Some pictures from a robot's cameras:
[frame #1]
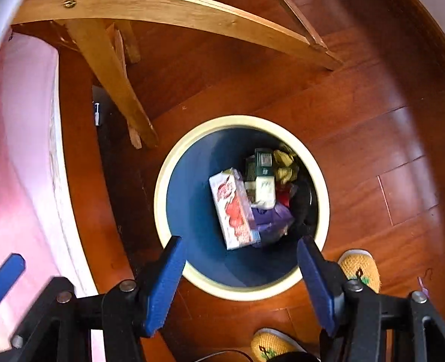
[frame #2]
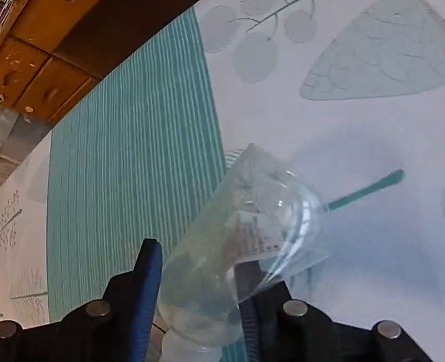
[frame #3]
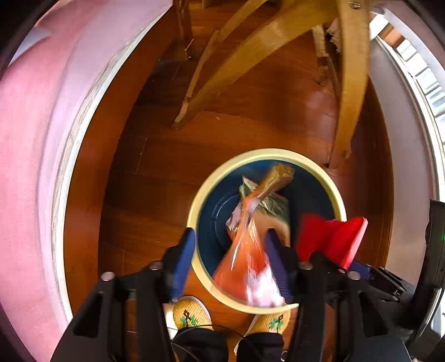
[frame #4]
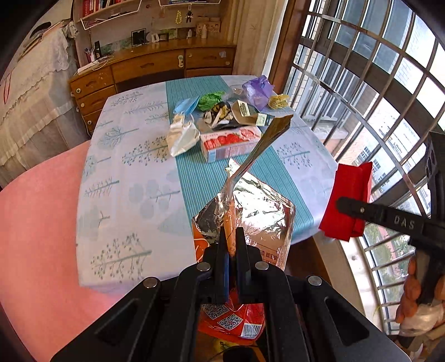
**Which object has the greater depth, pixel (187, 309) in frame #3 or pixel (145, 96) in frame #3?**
My answer is pixel (145, 96) in frame #3.

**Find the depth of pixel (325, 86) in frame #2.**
About 142 millimetres from the camera.

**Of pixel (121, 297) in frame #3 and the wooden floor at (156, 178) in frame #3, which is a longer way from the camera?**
It's the wooden floor at (156, 178) in frame #3.

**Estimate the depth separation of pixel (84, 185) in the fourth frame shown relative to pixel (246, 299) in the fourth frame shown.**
Pixel (84, 185) in the fourth frame shown is 223 millimetres farther back.

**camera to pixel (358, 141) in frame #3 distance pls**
The camera is 545 millimetres from pixel (358, 141) in frame #3.

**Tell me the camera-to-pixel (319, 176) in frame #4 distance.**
It's 374 millimetres away.

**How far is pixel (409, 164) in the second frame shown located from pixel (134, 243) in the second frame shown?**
Estimated: 166 millimetres.

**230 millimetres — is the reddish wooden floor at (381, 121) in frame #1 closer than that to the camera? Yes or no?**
No.

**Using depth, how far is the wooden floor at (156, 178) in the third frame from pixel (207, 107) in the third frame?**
About 277 millimetres apart.

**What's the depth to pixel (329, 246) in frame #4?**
The depth is 757 millimetres.

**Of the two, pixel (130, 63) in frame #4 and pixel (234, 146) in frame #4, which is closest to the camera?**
The closer one is pixel (234, 146) in frame #4.

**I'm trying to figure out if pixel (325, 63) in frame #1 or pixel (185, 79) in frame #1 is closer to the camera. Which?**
Pixel (325, 63) in frame #1, it seems.

